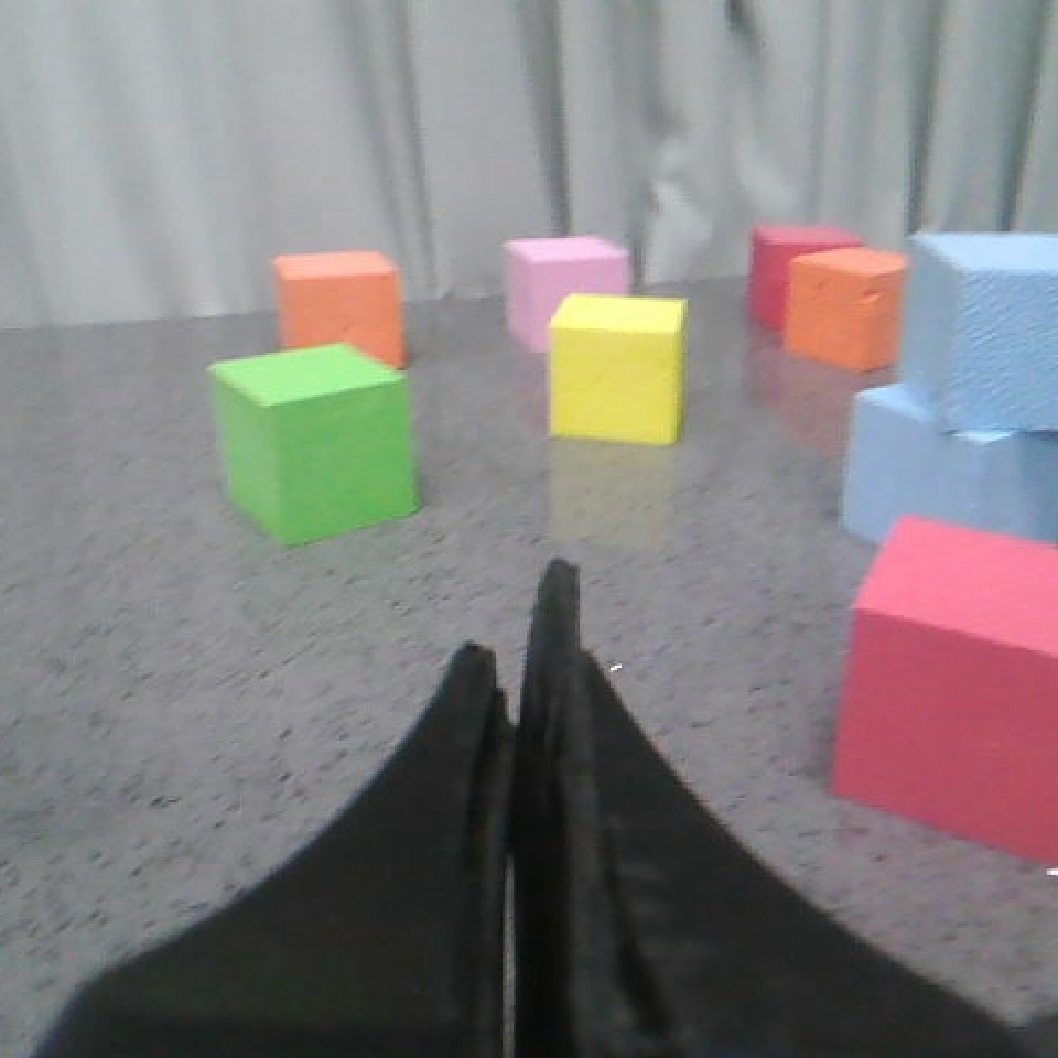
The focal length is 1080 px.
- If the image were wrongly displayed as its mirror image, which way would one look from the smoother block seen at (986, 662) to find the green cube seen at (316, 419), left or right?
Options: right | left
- right
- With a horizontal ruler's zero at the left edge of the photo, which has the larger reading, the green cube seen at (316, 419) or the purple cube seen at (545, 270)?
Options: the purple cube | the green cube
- the purple cube
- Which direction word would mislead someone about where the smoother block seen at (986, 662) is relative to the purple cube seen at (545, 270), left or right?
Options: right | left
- left
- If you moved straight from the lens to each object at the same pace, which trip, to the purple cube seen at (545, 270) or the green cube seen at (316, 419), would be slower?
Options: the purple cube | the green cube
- the purple cube
